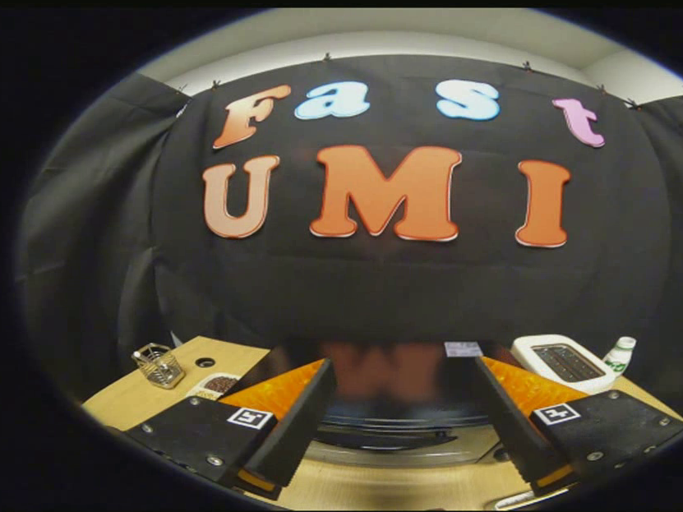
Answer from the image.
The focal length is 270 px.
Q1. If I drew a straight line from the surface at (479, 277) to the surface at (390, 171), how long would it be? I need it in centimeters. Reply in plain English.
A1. A straight line from the surface at (479, 277) to the surface at (390, 171) would be 39.0 centimeters long.

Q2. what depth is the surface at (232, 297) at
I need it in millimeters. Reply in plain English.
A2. The surface at (232, 297) appears at a camera distance of 849 millimeters.

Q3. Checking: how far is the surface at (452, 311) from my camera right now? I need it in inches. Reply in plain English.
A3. Along the camera's viewing axis, the surface at (452, 311) is 25.2 inches out.

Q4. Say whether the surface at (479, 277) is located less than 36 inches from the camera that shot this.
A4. yes

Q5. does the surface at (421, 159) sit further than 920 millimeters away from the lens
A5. no

